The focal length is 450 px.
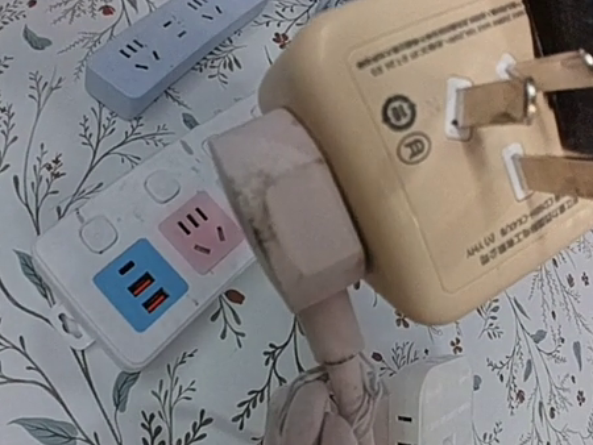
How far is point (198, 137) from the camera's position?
0.242m

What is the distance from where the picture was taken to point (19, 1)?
25.3cm

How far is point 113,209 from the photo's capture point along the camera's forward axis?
0.203m

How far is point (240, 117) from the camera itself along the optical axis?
262mm

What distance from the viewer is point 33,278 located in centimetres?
19.9

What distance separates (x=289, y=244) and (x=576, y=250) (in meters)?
0.506

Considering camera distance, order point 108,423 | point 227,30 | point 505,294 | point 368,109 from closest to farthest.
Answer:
1. point 368,109
2. point 108,423
3. point 227,30
4. point 505,294

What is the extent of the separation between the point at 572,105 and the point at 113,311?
0.186 m

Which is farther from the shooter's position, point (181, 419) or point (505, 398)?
point (505, 398)

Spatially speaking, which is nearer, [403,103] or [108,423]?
[403,103]

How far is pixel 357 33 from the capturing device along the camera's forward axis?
0.060m

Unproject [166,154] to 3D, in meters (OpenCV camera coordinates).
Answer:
(-0.068, -0.036, 0.228)

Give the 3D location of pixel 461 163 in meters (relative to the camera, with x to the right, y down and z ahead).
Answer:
(0.026, -0.009, 0.066)

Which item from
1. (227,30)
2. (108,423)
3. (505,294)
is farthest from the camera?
(505,294)

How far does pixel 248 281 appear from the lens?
10.05 inches

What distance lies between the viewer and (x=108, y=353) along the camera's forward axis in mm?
188

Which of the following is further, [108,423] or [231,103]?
[231,103]

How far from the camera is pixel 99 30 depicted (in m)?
0.274

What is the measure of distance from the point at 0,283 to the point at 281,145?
19.6 centimetres

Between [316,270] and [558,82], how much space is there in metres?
0.048

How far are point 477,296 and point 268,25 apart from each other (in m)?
0.335

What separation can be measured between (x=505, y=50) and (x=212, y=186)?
0.187m

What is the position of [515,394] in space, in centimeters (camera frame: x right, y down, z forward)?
(18.2, 14.0, 32.2)
